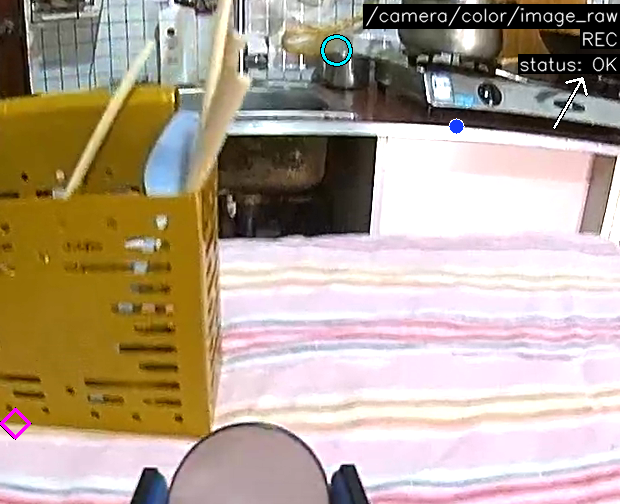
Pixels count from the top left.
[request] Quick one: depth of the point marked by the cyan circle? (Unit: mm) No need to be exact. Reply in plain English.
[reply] The distance from the camera to the point marked by the cyan circle is 1485 mm.
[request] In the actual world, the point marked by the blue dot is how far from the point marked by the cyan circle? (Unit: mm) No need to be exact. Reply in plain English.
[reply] The 3D distance between the point marked by the blue dot and the point marked by the cyan circle comes to 548 mm.
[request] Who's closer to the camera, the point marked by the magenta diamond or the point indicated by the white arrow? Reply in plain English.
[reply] Comparing the point marked by the magenta diamond and the point indicated by the white arrow, the smaller distance from the camera belongs to the point marked by the magenta diamond.
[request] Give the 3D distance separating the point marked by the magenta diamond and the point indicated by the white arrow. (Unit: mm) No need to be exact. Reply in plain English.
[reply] Going straight from the point marked by the magenta diamond to the point indicated by the white arrow covers 1436 mm.
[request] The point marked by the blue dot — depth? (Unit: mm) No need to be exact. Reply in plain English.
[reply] The estimated depth of the point marked by the blue dot from the camera is 1074 mm.
